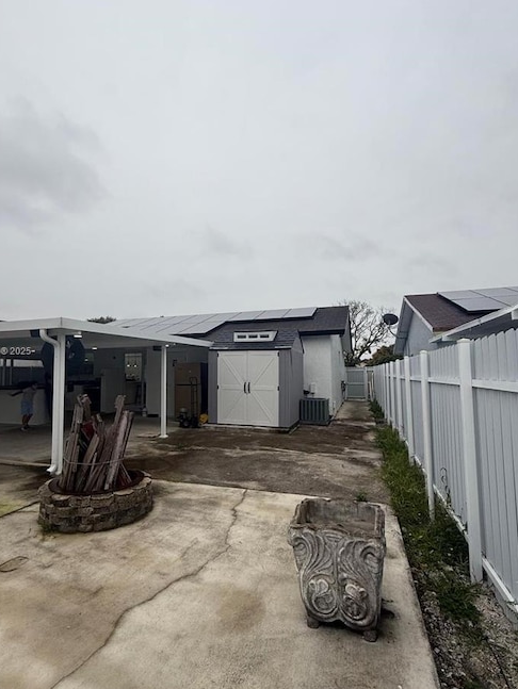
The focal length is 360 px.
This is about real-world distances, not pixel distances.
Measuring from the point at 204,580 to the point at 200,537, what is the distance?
0.76m

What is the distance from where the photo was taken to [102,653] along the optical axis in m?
1.93

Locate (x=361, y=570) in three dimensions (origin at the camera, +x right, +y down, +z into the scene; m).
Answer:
(0.59, 1.32, 2.12)

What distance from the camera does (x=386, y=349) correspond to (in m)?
28.0

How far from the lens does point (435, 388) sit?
164 inches

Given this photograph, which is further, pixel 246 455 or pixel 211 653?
pixel 246 455

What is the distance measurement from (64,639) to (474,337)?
8.24 m

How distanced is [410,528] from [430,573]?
0.86 metres

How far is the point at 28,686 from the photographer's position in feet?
5.55

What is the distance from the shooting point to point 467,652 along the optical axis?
84.1 inches

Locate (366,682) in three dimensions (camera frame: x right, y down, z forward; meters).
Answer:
(0.53, 1.71, 1.83)

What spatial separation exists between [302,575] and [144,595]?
1.17 meters

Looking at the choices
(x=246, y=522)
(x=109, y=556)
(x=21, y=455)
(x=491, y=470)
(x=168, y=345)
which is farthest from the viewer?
(x=168, y=345)

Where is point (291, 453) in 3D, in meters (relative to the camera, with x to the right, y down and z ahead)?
(0.62, 2.17, 7.17)

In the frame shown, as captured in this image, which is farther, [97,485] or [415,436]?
[415,436]

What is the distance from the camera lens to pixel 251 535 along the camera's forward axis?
11.6 ft

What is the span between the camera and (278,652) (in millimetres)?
2011

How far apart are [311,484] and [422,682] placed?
3.42 metres

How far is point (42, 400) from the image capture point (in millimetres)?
11004

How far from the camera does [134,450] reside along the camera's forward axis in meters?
7.20

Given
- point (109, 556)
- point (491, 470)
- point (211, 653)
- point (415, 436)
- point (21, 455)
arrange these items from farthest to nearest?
point (21, 455)
point (415, 436)
point (109, 556)
point (491, 470)
point (211, 653)

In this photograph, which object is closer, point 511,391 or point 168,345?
point 511,391

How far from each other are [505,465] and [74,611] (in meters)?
2.91
